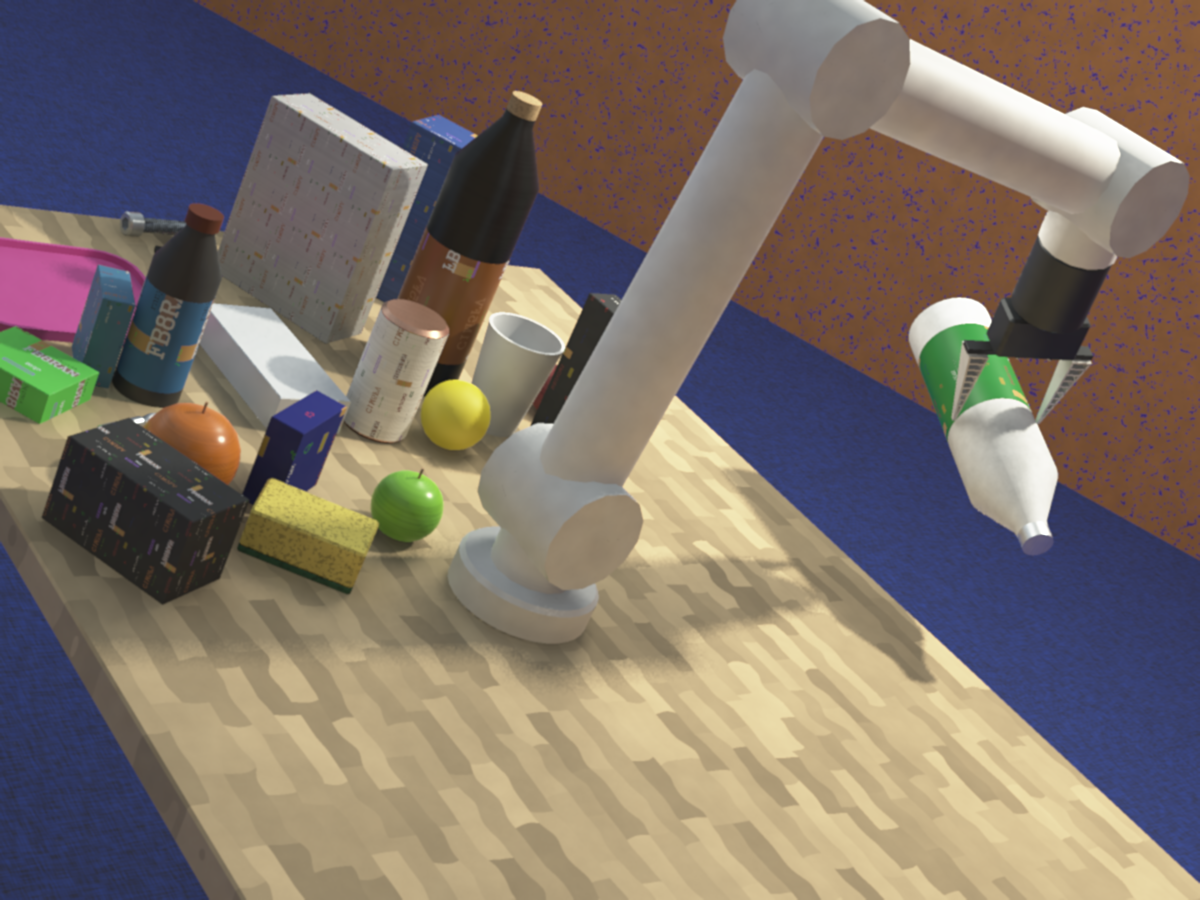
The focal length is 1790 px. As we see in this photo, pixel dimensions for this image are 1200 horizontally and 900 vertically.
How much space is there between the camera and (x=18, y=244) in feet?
5.584

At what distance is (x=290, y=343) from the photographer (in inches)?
66.39

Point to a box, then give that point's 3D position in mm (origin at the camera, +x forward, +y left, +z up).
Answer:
(144, 509), at (1292, 329, -43)

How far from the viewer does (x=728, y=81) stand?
4.759 meters

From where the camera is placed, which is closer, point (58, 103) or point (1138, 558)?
point (58, 103)

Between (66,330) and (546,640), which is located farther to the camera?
(66,330)

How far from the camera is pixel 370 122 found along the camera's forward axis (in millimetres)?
4975

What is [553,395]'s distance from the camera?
1.753 m

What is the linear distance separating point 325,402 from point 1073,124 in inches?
26.53

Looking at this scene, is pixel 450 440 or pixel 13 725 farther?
pixel 13 725

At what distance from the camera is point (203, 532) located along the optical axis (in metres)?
1.297

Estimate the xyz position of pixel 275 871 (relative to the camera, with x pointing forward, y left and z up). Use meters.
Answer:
(1.111, 0.201, -0.262)

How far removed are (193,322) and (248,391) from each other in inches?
4.61

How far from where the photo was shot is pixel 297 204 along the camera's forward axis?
1.784 meters

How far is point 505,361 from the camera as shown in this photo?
1.736m

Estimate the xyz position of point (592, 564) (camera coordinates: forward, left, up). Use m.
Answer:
(1.461, 0.006, -0.094)

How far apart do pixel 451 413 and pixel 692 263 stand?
0.385 meters

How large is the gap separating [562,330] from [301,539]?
75.9 cm
